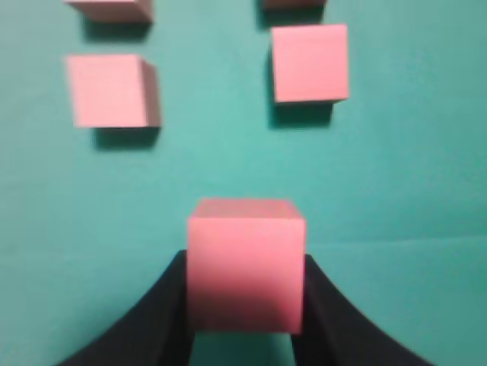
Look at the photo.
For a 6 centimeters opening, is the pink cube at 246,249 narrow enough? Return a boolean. True
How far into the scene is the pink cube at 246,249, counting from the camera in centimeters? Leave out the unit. 9.4
